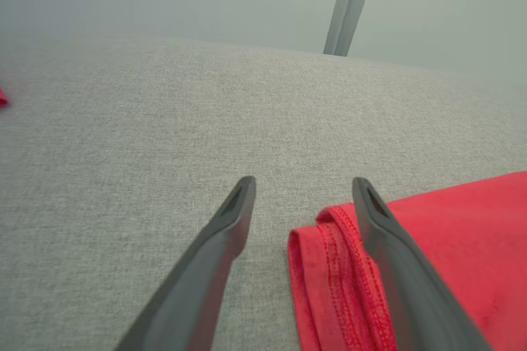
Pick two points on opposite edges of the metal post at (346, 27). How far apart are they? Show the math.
Physical size: about 7.0 cm
Edges: (330, 23), (355, 30)
Size in the image = sqrt((355 - 330)^2 + (30 - 23)^2) = 26 px
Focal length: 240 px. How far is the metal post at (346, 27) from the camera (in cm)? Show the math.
Distance = focal length * physical size / size in the image = 240 * 7.0 / 26 = 64.6 cm
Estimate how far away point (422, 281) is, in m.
0.061
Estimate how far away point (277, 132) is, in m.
0.204
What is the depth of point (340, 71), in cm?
31.6
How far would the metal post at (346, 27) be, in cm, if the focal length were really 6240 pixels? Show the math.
Distance = focal length * physical size / size in the image = 6240 * 7.0 / 26 = 1680.0 cm
